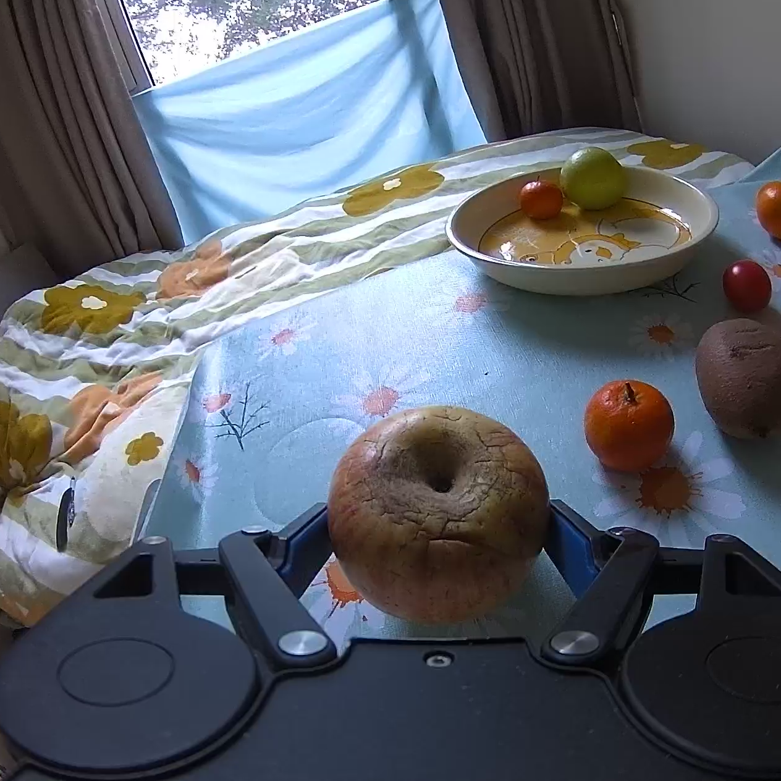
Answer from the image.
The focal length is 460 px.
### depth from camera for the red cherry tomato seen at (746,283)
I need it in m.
0.213m

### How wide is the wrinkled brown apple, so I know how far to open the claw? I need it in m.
0.062m

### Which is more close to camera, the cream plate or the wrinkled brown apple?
The wrinkled brown apple

